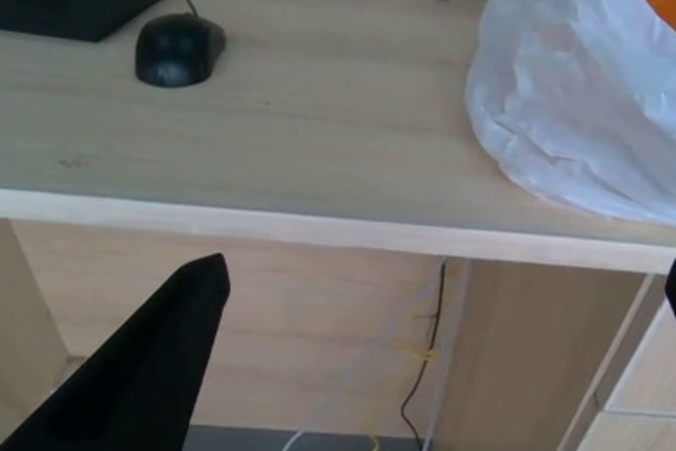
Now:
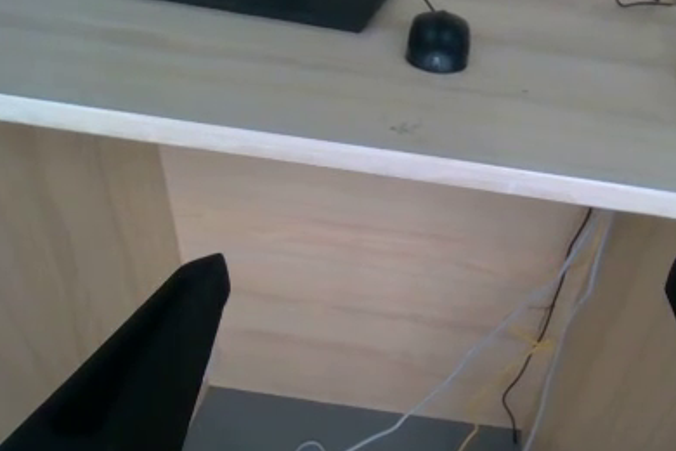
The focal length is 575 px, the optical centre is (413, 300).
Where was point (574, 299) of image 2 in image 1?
[457, 306]
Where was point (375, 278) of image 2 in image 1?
[249, 296]
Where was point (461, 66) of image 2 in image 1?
[201, 78]
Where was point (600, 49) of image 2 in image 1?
[388, 49]
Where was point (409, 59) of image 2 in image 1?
[136, 72]
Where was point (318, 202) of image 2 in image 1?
hidden
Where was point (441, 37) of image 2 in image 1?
[178, 44]
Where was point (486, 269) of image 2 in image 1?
[363, 281]
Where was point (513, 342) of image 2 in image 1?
[406, 353]
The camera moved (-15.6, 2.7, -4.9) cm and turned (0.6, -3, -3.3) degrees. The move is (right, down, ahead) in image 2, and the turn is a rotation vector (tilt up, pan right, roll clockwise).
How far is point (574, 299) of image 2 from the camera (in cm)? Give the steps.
Match in image 1: (457, 306)
Lens distortion: small
Without the rotation = (457, 306) rotated by (-0.6, 3, 3.3) degrees = (487, 315)
Parallax in x = 487 − 574 = -87 px
Pixels from centre = 487 − 413 = 74 px
Depth = (focal length × move right − pixels from centre × move ahead) ÷ parallax = (575 × (-15.6) − 74 × (-4.9)) ÷ (-87) = (-8970 − (-362.6)) ÷ (-87) = -8607.4 ÷ (-87) = 98.9 cm
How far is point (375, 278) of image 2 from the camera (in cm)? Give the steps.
Match in image 1: (249, 296)
Lens distortion: small
Without the rotation = (249, 296) rotated by (-0.6, 3, 3.3) degrees = (281, 294)
Parallax in x = 281 − 375 = -94 px
Pixels from centre = 281 − 413 = -132 px
Depth = (focal length × move right − pixels from centre × move ahead) ÷ parallax = (575 × (-15.6) − (-132) × (-4.9)) ÷ (-94) = (-8970 − 646.8) ÷ (-94) = -9616.8 ÷ (-94) = 102.3 cm
